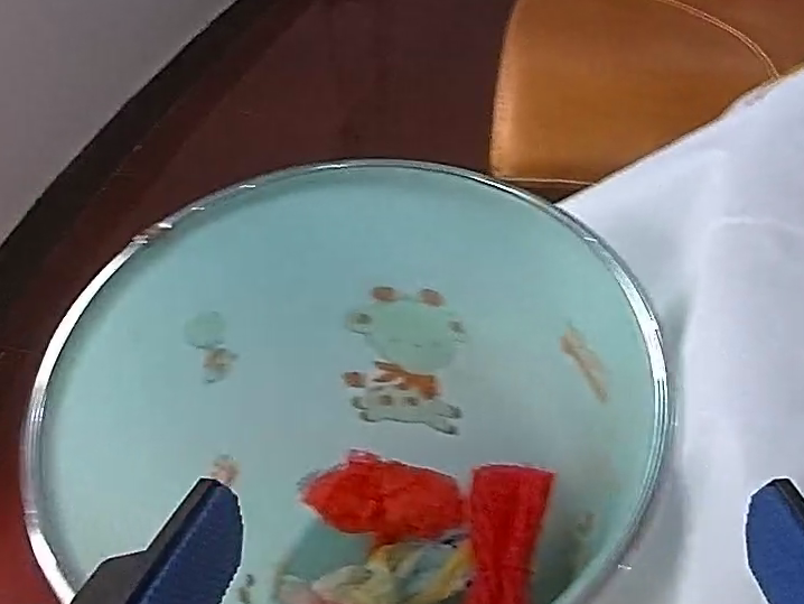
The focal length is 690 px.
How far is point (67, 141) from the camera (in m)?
1.20
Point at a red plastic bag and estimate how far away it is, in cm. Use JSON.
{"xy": [382, 496], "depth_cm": 36.3}
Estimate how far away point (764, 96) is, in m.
0.32
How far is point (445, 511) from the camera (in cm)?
35.7
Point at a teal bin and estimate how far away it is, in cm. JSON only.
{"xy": [611, 261], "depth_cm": 24.3}
